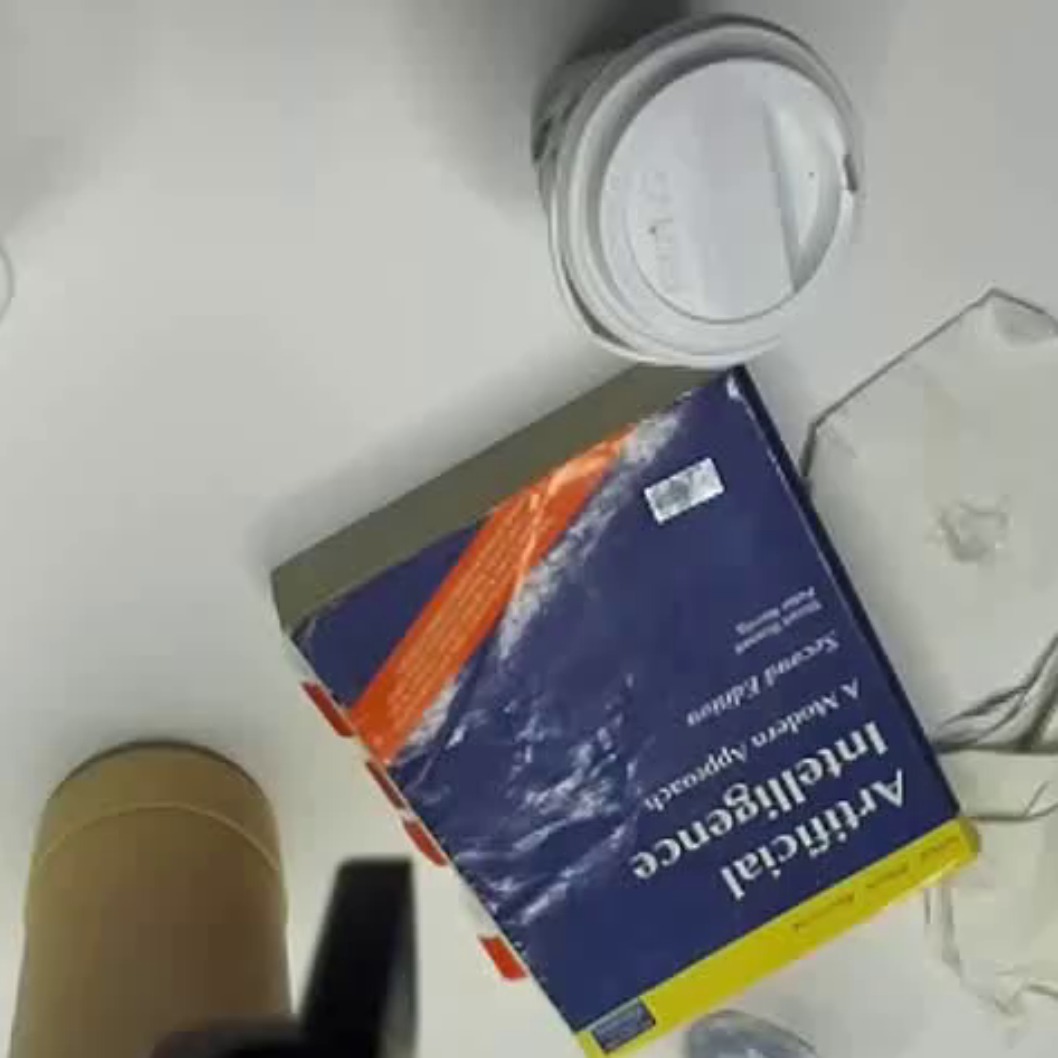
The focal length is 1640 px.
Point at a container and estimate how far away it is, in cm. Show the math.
Position in the image: (694, 137)
Opposite edges: (674, 29), (736, 363)
Apparent size = sqrt((736 - 674)**2 + (363 - 29)**2) = 340 px
Actual size ~ 9.7 cm
Distance from the camera = focal length * actual size / apparent size = 1640 * 9.7 / 340 = 46.8 cm
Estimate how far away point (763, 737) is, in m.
0.640
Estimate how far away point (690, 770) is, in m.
0.641
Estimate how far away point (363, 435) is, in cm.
59.4
